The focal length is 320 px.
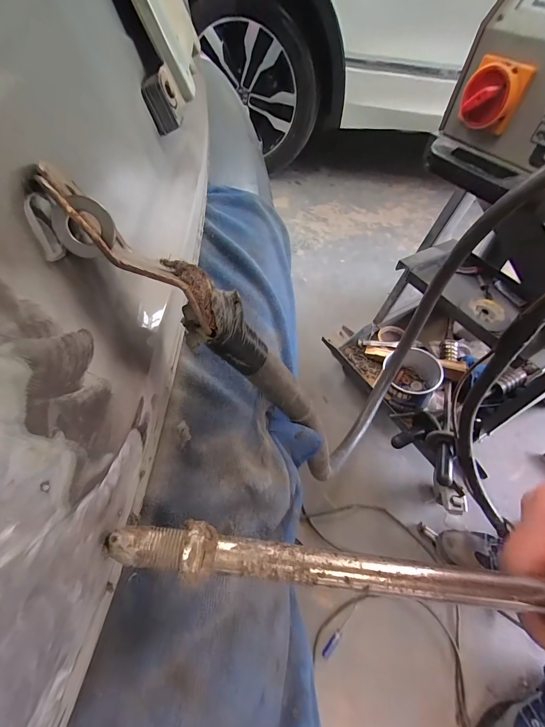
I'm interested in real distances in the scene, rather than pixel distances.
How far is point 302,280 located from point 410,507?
0.884 m

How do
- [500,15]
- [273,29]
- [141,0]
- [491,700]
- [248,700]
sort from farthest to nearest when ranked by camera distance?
1. [273,29]
2. [491,700]
3. [500,15]
4. [141,0]
5. [248,700]

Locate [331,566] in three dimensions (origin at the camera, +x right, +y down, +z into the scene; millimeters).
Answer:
(25, 86, 139)

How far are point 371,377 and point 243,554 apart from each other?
819 millimetres

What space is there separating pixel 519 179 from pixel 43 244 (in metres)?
0.577

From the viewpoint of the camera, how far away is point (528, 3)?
40.0 cm

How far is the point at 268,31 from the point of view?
4.479 ft

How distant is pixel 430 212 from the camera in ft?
5.380

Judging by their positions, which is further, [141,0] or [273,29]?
[273,29]

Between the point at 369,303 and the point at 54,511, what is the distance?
4.001ft

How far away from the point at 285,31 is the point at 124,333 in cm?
184.5

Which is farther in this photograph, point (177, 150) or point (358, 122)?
point (358, 122)

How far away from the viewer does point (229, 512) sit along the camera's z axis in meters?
0.185

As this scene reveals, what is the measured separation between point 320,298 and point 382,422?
0.533m

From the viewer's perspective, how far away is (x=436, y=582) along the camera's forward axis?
142 millimetres

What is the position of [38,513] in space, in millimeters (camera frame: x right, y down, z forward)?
(-71, 45, 96)

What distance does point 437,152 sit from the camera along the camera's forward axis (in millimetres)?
503

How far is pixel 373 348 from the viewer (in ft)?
3.053

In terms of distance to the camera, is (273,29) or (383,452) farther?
(273,29)

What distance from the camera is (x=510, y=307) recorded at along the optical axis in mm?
686

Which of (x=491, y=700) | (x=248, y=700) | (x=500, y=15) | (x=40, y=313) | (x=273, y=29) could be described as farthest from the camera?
(x=273, y=29)

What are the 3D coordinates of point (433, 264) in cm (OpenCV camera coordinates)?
(36.7, -22.9, 74.1)

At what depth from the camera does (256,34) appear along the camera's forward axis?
1374 millimetres
